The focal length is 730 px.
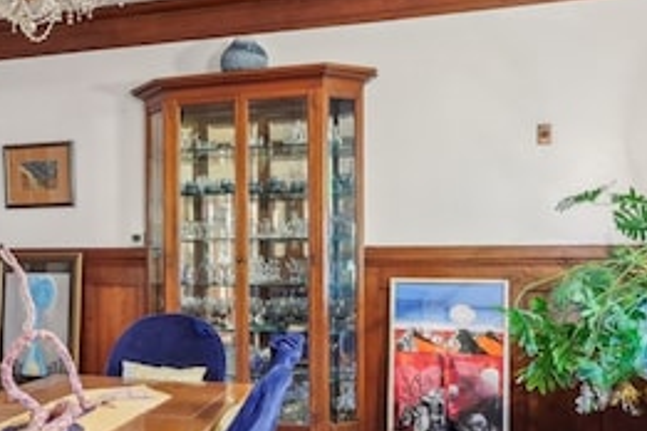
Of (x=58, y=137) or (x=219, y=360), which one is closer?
(x=219, y=360)

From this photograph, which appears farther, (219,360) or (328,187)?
(328,187)

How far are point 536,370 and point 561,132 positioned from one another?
145cm

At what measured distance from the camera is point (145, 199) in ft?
15.2

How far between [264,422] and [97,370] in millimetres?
3419

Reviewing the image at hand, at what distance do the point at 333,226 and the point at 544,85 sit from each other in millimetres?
1342

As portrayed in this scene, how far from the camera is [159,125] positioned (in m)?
4.50

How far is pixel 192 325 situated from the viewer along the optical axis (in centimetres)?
308

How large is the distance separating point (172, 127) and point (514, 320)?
2155mm

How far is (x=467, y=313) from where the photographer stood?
14.3 ft

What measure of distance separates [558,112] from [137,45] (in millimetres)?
2481

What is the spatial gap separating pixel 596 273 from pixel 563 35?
1.50 meters

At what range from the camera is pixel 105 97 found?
468cm

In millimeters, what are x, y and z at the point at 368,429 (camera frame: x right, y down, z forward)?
(231, 1243, 4355)

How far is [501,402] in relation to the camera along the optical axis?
4.26 m

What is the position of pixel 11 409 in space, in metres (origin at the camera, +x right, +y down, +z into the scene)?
(-0.97, 0.61, 2.12)

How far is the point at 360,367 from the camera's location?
4378 mm

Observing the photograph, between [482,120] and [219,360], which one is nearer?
[219,360]

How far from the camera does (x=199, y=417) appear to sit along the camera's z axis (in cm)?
217

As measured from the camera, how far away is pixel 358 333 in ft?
14.4

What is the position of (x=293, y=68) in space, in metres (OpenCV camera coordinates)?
(-0.20, -0.83, 4.31)
